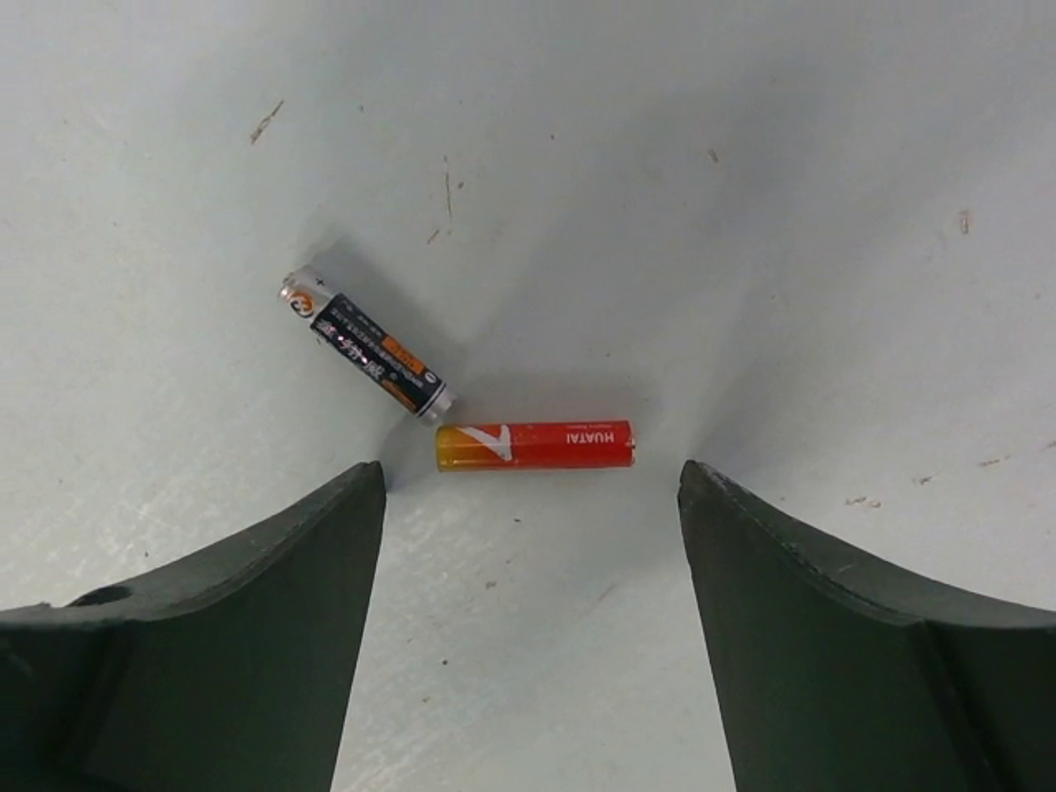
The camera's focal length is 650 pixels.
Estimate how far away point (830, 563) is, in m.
0.086
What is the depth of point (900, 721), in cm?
6.1
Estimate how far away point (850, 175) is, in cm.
13.1
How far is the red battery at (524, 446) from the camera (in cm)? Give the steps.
Real size ≈ 4.3 cm
Opposite edges: (436, 448), (634, 444)
Size in the image = √((634 - 436)² + (448 - 444)²) = 198 px
Distance from the camera = focal length × real size / size in the image = 650 × 4.3 / 198 = 14.1 cm
